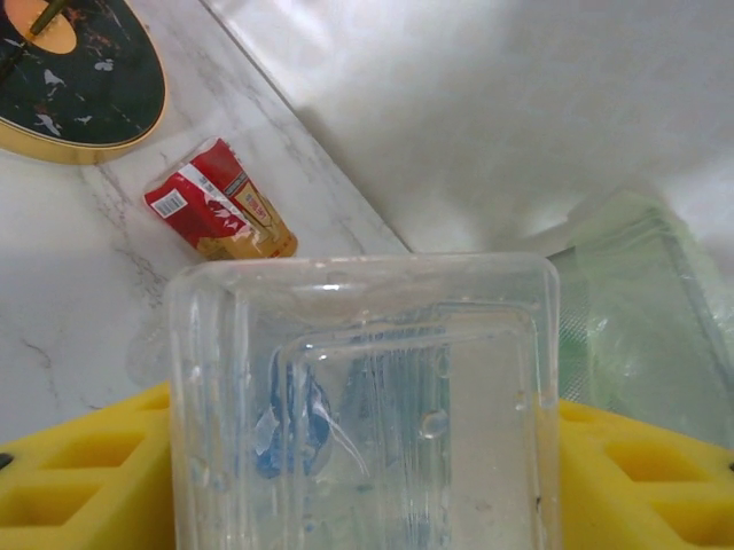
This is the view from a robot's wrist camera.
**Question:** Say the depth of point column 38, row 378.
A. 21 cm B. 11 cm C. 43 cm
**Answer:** A

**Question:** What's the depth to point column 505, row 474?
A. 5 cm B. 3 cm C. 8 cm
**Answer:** C

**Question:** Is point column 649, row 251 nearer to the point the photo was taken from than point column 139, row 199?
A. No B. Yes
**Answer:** A

